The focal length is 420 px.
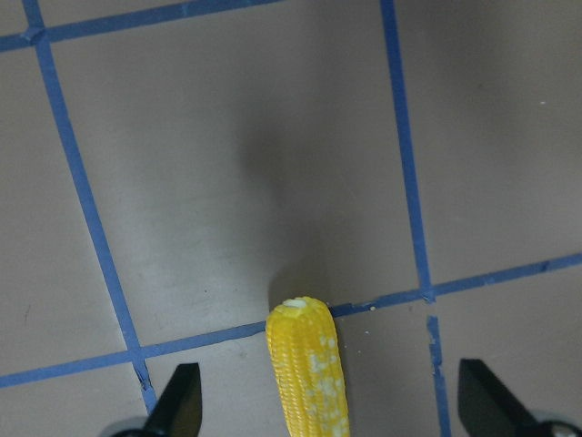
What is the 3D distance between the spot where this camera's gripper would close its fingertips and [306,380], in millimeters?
149

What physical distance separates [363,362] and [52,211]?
0.885 feet

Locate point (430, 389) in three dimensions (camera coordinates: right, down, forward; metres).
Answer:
(0.119, 0.147, 0.366)

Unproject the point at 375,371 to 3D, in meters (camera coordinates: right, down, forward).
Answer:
(0.069, 0.129, 0.358)

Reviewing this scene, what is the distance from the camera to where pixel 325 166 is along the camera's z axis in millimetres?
315

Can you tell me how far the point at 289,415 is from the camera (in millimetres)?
315

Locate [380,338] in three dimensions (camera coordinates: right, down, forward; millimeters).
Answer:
(72, 98, 351)

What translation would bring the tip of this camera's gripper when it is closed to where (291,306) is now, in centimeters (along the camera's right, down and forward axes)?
(-1.4, 0.5, 14.6)

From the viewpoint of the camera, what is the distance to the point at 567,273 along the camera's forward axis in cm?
35.3

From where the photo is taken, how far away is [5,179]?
11.69 inches

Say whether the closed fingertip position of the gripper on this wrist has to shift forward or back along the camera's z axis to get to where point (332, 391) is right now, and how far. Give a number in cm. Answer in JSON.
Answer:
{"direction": "forward", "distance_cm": 14.6}

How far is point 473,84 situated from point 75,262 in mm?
323

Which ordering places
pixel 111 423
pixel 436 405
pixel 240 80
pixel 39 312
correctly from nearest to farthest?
pixel 240 80 < pixel 39 312 < pixel 111 423 < pixel 436 405

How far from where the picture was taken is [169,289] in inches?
12.83

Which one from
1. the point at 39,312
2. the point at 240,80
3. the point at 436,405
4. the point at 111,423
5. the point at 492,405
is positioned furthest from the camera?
the point at 436,405

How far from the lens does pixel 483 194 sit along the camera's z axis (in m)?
0.33

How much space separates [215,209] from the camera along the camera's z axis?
0.32 m

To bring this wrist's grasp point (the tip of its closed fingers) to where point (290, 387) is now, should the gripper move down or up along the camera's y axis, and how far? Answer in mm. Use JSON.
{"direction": "down", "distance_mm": 63}

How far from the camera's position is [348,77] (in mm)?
302

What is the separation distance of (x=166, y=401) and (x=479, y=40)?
309mm

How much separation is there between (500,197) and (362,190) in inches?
4.38

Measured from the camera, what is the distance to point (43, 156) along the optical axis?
29.5 centimetres

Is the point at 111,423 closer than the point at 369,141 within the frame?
No

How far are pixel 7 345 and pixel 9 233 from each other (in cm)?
9.0

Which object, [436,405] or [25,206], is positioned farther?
[436,405]

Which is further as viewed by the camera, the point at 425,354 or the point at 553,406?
the point at 553,406

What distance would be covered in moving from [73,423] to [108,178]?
0.20 metres
